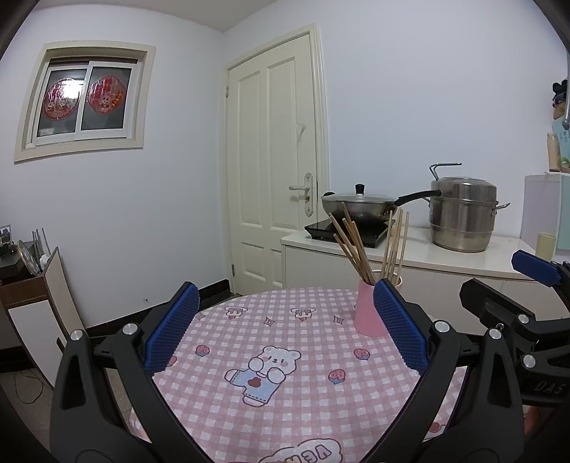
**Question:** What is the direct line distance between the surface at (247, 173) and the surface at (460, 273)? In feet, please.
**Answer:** 5

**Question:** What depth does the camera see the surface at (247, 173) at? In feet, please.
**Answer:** 5

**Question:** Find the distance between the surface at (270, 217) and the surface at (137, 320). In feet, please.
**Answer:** 4

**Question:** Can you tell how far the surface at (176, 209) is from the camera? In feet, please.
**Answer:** 5

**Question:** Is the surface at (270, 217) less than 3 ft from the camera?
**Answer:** No

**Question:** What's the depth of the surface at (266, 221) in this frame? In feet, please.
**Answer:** 5

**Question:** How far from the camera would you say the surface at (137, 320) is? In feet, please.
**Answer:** 4

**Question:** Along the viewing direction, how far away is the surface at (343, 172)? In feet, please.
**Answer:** 4

